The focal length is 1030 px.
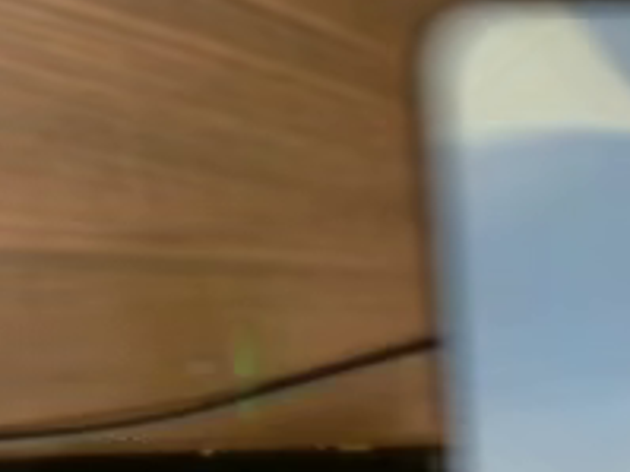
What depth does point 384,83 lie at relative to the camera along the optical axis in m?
0.22

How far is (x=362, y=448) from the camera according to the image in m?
0.53

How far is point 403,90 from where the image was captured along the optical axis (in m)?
0.23

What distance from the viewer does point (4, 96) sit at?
0.21m

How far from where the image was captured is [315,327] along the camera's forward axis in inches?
14.22

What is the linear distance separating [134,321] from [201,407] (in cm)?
10.2

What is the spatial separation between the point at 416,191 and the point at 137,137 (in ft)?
0.24

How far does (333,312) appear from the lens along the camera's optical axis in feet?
1.14

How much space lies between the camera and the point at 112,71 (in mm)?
208

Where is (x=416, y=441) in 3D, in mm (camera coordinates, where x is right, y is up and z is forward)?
(54, -110, 550)

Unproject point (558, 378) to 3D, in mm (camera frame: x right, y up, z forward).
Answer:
(29, -17, 119)

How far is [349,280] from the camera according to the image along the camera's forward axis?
1.065 ft

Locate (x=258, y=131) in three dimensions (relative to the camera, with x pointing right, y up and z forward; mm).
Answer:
(-11, 22, 235)

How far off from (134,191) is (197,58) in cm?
5.5

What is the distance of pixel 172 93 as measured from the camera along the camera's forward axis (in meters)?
0.22

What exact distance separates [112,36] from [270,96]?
0.04 meters
